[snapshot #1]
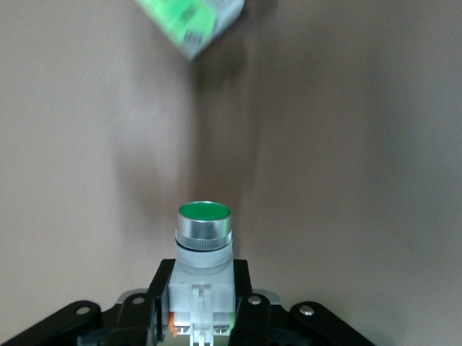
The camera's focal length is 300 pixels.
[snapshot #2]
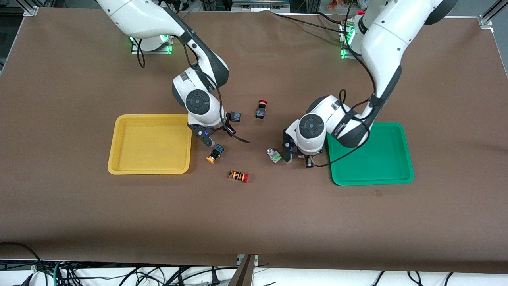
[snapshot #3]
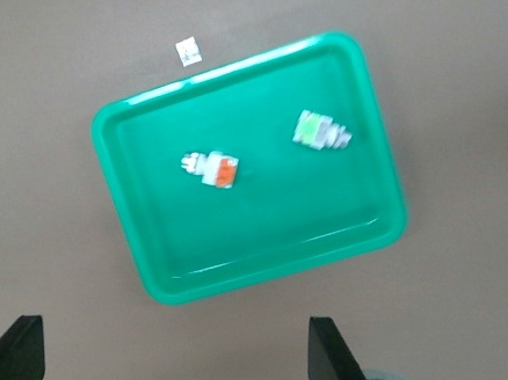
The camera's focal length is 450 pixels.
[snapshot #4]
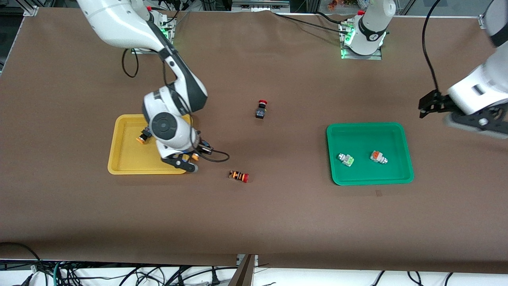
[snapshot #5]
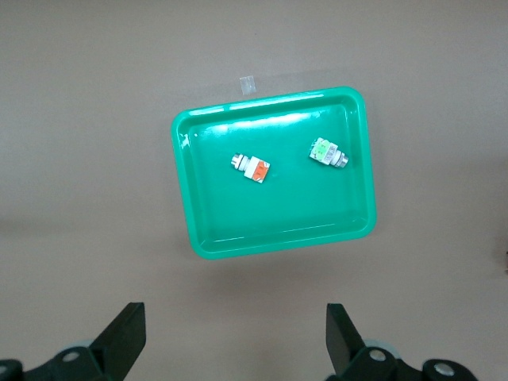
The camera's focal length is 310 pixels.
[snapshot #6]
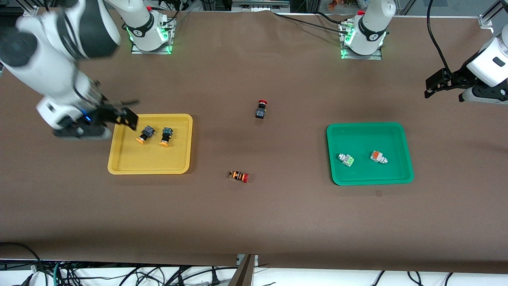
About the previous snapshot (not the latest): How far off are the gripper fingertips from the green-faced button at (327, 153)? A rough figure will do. 16 in
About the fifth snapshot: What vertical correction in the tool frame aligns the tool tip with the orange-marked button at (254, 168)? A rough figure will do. Up: 3 in
